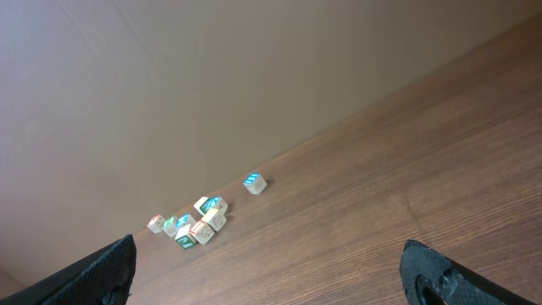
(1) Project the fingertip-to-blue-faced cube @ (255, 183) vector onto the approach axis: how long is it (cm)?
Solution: around 39.3 cm
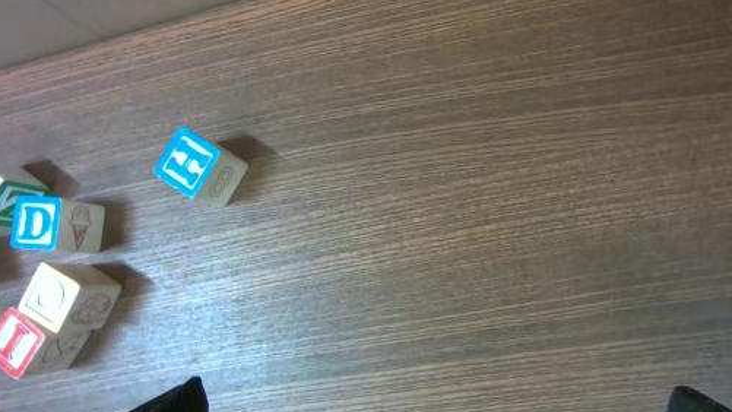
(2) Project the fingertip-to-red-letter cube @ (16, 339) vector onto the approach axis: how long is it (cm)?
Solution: around 13.5 cm
